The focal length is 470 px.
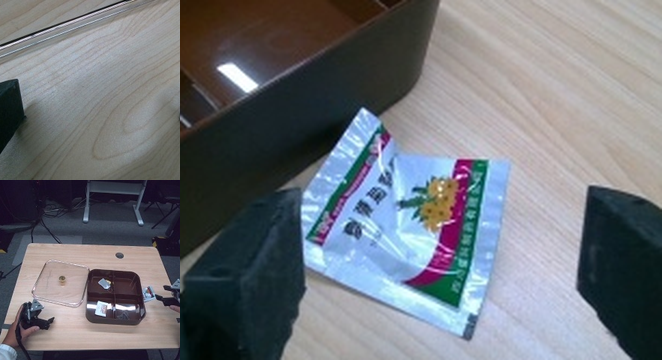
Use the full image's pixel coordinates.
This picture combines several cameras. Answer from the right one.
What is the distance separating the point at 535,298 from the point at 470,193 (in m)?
0.051

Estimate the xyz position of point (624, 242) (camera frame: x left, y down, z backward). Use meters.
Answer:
(-0.035, 0.011, -0.083)

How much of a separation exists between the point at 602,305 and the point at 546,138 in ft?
0.503

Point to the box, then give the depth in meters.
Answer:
(272,132), 0.160 meters

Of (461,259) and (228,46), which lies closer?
(461,259)

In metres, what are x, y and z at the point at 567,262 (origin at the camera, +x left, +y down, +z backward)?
(-0.062, 0.035, -0.203)

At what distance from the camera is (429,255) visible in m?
0.184

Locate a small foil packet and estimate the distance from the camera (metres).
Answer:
(409, 219), 0.191 metres

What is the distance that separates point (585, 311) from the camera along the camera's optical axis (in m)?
0.193

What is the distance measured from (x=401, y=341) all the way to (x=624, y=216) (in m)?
0.112

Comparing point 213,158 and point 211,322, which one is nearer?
point 211,322

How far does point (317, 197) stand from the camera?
18.6 centimetres

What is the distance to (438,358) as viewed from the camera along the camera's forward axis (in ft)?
0.564

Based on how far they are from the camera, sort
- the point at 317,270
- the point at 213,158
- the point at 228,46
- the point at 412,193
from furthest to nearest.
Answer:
1. the point at 228,46
2. the point at 412,193
3. the point at 317,270
4. the point at 213,158

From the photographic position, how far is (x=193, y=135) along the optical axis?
129 millimetres

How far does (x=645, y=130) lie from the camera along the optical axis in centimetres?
25.1

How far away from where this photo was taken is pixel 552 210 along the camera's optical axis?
0.704ft

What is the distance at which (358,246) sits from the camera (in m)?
0.180

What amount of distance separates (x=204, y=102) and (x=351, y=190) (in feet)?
0.207
